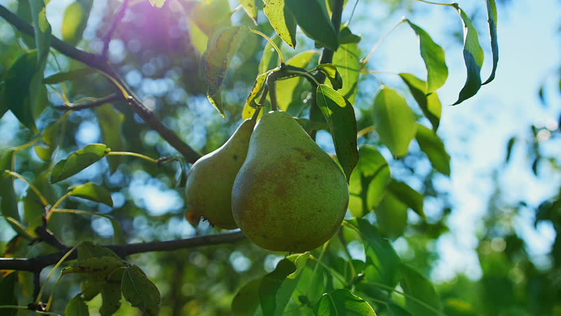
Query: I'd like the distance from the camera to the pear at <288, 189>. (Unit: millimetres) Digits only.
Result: 348
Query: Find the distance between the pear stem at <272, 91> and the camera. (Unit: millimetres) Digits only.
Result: 416
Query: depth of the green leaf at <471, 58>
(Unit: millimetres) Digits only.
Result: 362
